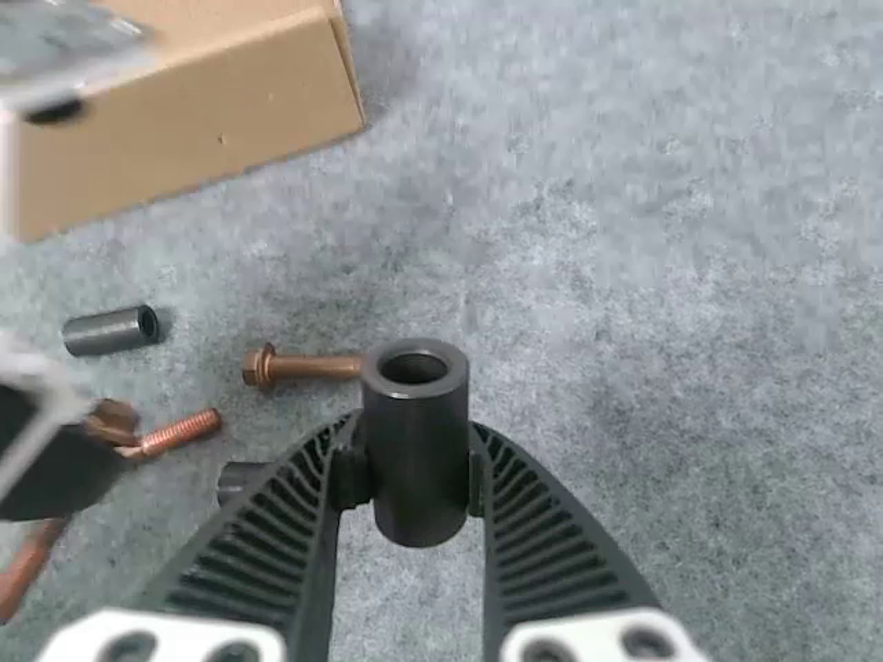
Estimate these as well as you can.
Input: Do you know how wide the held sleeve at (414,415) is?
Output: 0.019 metres
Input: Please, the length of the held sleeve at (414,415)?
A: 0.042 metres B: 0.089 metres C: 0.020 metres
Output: A
